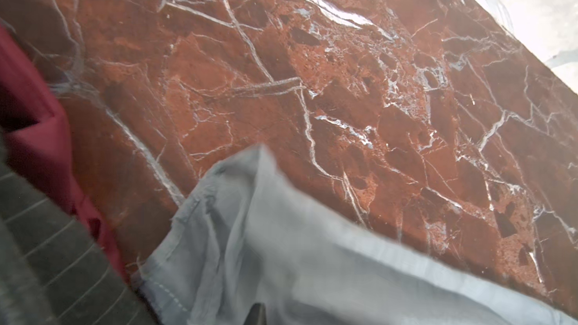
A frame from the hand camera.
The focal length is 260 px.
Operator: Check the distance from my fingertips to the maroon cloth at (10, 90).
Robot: 13.9 centimeters.
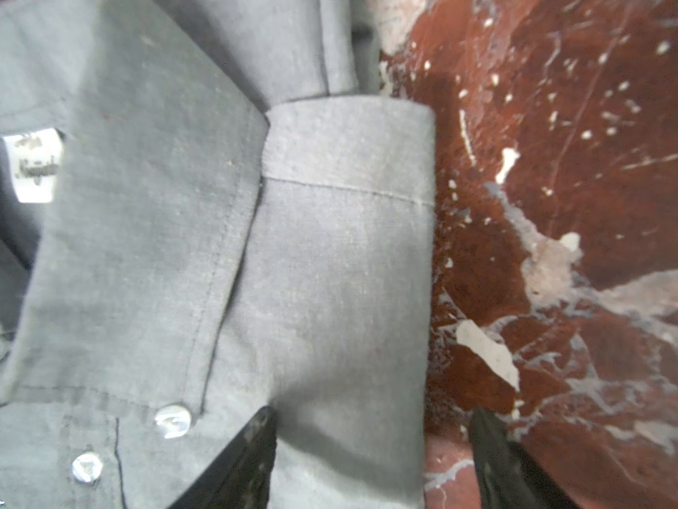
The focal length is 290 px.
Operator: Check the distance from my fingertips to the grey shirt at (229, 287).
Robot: 6.3 centimeters.
